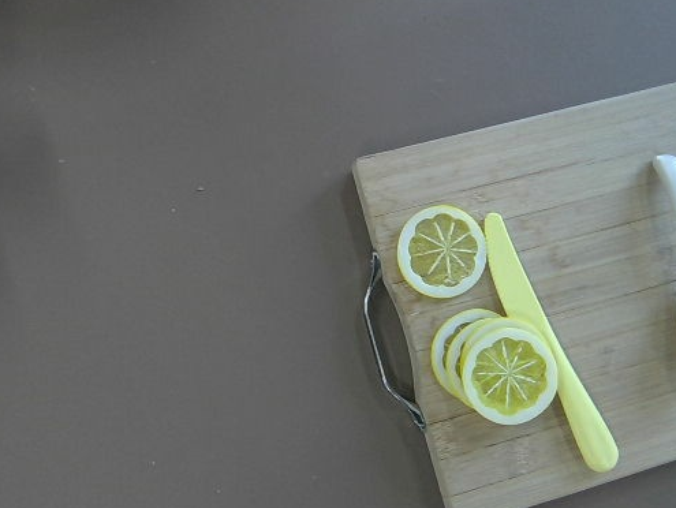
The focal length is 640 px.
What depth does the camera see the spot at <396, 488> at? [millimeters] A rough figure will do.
396 millimetres, roughly.
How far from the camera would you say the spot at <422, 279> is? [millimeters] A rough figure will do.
Somewhere near 399 millimetres.
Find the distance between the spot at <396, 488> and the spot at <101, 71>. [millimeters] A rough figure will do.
roughly 329 millimetres
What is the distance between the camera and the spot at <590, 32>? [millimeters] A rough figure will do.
Close to 462 millimetres.
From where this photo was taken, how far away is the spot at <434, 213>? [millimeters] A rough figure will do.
Close to 407 millimetres.
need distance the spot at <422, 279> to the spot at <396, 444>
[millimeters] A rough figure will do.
Just about 105 millimetres.
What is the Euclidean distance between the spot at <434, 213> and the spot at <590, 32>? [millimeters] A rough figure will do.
~187 millimetres
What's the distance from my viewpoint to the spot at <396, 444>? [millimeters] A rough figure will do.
Close to 400 millimetres.
